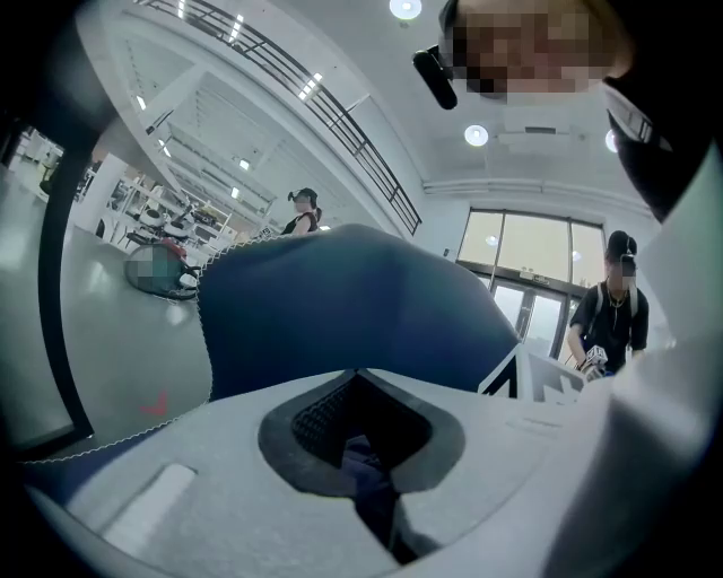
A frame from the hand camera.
> The surface at 490,192 — depth?
Options: 12 ft | 1 ft | 3 ft | 6 ft
12 ft
> Which is at less depth: the surface at 372,191 or the surface at 451,247?
Options: the surface at 372,191 | the surface at 451,247
the surface at 372,191
> Is distance camera to the surface at 447,257 smaller than 8 ft?
Options: No | Yes
No
> camera distance: the surface at 430,182 less than the surface at 251,156?
Options: Yes | No
No
